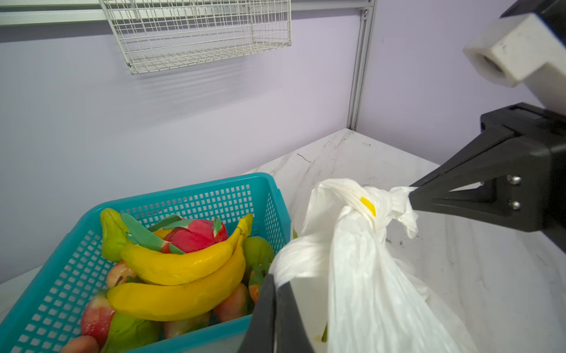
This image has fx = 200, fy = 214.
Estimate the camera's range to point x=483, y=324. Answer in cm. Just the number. 28.3
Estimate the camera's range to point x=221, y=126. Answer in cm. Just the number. 53.2
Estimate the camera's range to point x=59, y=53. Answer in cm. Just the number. 32.2
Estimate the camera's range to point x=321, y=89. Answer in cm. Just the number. 68.2
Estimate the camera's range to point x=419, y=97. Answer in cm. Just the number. 61.6
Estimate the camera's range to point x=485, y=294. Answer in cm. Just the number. 31.3
